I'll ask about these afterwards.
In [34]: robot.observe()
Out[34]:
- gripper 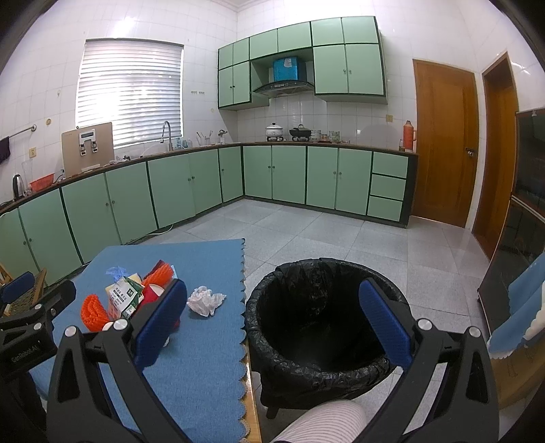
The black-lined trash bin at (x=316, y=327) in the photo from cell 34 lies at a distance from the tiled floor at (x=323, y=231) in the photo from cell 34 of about one hundred forty centimetres.
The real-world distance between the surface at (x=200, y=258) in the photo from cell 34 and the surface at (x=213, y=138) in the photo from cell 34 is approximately two hundred sixty-three centimetres.
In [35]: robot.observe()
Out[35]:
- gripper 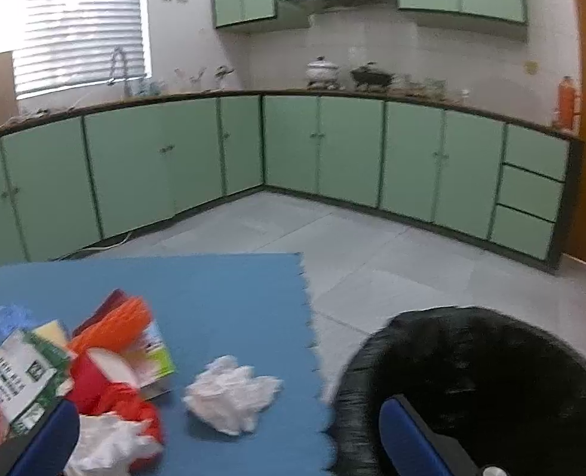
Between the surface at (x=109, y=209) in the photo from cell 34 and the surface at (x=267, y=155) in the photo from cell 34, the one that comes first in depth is the surface at (x=109, y=209) in the photo from cell 34.
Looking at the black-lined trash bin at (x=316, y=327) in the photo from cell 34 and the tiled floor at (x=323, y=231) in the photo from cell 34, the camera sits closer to the black-lined trash bin.
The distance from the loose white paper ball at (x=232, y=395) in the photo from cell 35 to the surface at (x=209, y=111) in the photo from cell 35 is two hundred fifteen centimetres.
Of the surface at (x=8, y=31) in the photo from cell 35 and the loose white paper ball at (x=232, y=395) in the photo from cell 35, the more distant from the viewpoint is the surface at (x=8, y=31) in the photo from cell 35.
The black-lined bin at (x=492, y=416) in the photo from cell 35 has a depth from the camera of thirty-eight centimetres.
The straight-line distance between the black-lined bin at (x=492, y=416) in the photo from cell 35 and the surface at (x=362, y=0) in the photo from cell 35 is two hundred fifty-nine centimetres.
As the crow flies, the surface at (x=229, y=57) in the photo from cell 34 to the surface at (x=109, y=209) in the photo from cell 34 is two hundred fifty-seven centimetres.
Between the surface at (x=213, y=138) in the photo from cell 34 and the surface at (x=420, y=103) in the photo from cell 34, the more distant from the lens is the surface at (x=213, y=138) in the photo from cell 34.
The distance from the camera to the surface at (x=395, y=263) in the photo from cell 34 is one hundred thirty-four centimetres.
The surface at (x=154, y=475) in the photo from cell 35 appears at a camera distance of twenty-two centimetres.
